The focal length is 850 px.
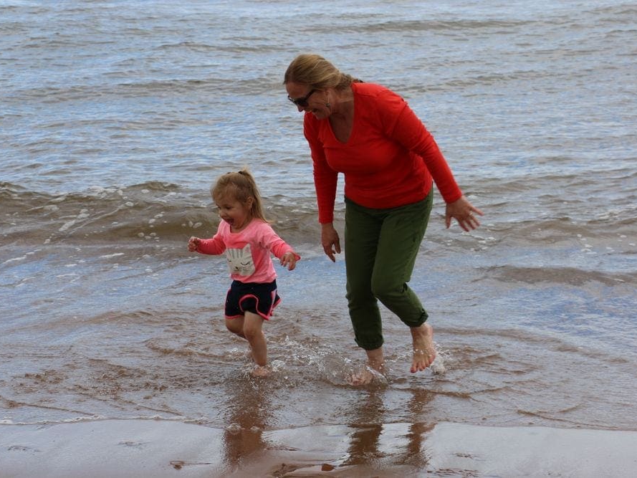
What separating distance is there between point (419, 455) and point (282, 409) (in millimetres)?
944

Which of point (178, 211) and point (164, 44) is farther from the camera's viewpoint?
point (164, 44)

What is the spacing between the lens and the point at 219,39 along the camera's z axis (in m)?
20.8

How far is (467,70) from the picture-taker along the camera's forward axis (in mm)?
17054

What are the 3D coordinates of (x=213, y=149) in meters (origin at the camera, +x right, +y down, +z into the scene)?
(-1.47, -1.26, 12.00)

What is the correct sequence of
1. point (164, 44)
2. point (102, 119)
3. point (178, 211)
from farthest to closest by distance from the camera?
1. point (164, 44)
2. point (102, 119)
3. point (178, 211)

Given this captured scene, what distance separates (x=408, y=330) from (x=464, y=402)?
127 cm

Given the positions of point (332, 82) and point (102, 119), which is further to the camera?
point (102, 119)

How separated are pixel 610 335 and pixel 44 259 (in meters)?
4.88

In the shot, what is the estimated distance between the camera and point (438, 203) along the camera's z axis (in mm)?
9470

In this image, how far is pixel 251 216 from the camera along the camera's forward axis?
4834mm

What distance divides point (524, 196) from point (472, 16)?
14.6 meters

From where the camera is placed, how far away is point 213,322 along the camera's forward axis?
19.7 feet

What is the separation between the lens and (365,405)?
14.9 ft

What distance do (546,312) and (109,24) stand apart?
1930 cm

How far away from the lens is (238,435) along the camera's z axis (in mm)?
4111

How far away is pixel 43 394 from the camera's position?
4.67 metres

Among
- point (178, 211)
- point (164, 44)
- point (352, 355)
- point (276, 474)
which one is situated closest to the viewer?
point (276, 474)

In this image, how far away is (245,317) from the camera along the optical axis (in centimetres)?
494

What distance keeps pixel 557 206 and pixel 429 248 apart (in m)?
1.90

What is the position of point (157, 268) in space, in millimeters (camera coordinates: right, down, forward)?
(-1418, 258, 7484)

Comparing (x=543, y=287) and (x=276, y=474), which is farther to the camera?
(x=543, y=287)

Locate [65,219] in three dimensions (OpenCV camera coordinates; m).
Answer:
(-2.65, -0.20, 8.89)
